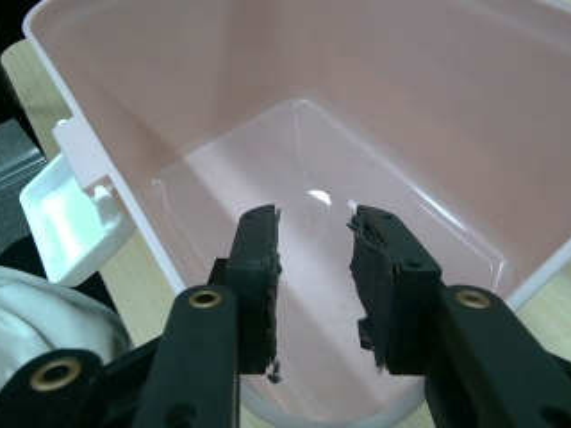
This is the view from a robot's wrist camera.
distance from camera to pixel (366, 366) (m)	0.191
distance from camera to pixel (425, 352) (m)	0.075
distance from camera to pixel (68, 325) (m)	0.240
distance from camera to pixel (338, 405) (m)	0.181
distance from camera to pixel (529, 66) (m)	0.151
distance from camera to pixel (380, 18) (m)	0.205
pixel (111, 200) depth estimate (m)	0.110
